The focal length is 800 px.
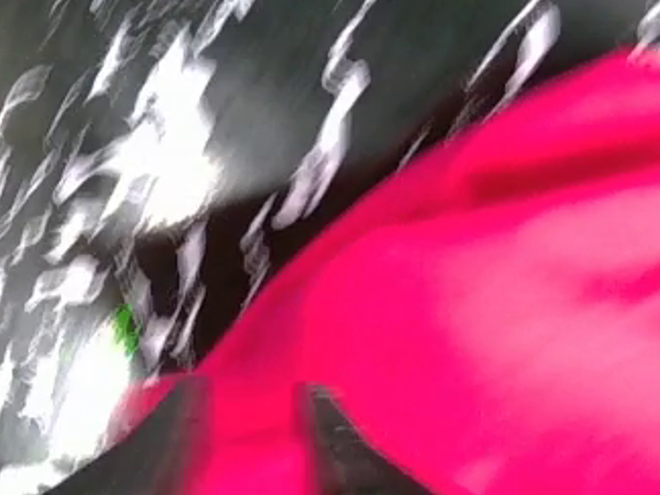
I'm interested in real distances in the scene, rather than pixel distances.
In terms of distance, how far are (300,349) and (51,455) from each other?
0.097 meters

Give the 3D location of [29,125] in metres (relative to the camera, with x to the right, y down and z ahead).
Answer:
(-0.091, -0.037, 0.237)

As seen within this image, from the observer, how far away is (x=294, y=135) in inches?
10.53

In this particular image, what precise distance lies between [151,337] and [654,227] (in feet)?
0.590

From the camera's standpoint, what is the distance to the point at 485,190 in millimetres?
269

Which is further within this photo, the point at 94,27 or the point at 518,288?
the point at 518,288

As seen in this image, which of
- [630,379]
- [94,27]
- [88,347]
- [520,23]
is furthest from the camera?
[630,379]

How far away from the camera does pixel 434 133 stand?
0.936ft

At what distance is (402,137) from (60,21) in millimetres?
119

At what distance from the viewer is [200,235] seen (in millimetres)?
265

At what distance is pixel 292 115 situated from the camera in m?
0.265

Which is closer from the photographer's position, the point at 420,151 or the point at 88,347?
the point at 88,347

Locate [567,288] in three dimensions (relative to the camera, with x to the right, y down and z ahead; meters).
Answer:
(0.082, 0.014, 0.284)

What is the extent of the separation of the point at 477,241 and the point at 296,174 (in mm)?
64

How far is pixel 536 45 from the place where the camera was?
0.952 feet

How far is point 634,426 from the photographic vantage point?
327 millimetres

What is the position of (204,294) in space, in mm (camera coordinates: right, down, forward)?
(-43, 16, 271)

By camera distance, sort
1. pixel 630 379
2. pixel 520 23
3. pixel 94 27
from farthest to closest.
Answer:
pixel 630 379 > pixel 520 23 > pixel 94 27

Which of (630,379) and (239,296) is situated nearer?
(239,296)

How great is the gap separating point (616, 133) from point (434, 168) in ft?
0.207

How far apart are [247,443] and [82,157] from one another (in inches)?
4.14

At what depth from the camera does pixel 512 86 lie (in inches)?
11.46

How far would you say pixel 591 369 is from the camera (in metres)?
0.304
